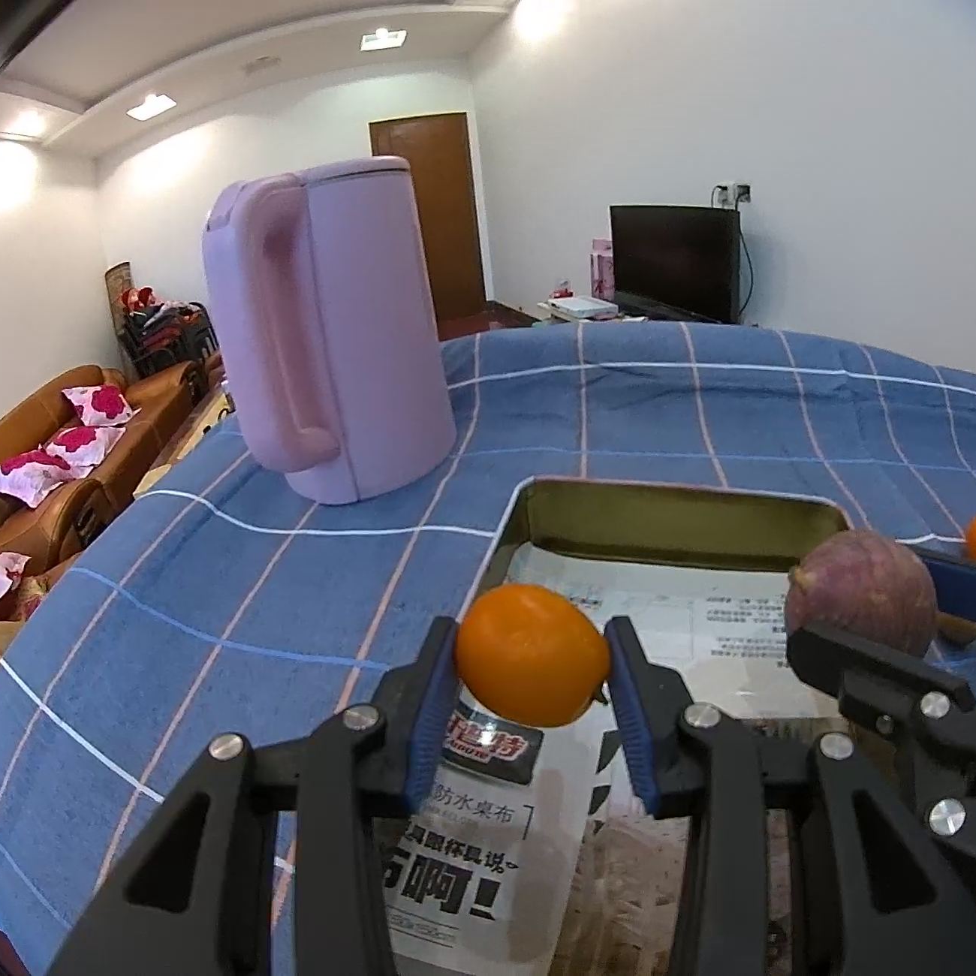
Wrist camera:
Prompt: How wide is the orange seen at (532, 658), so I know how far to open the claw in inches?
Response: ~1.4 inches.

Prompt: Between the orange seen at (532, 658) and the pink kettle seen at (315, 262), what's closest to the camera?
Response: The orange.

